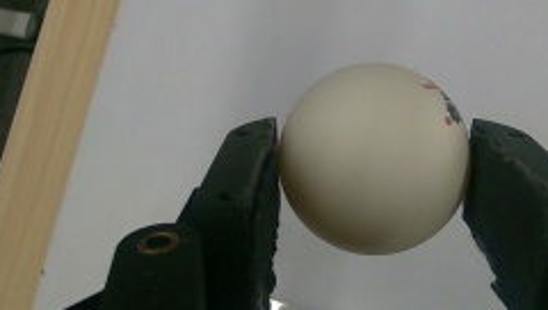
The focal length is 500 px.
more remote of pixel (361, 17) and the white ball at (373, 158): Pixel (361, 17).
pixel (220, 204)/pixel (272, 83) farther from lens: Pixel (272, 83).
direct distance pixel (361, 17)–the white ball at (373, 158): 27.8 centimetres.
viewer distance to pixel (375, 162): 7.9 centimetres.
